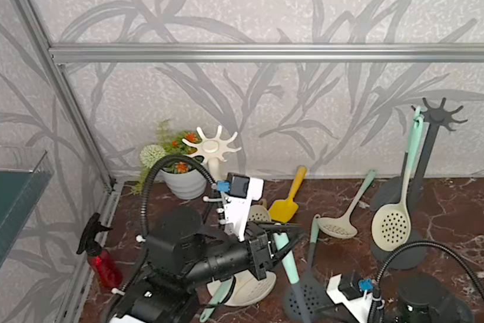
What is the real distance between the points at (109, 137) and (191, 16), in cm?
41.6
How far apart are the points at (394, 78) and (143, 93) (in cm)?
60.8
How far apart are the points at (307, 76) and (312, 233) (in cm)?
37.9
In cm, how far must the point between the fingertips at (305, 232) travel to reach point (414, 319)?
20.1
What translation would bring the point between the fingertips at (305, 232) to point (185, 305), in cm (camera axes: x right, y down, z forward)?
-15.4, 8.9, -11.4
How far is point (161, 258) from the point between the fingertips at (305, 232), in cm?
22.4
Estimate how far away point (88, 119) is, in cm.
110.1
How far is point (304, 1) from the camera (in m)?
0.896
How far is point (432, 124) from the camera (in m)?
0.779
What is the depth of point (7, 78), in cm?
85.8
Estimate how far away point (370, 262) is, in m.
1.052
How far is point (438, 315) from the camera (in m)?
0.562
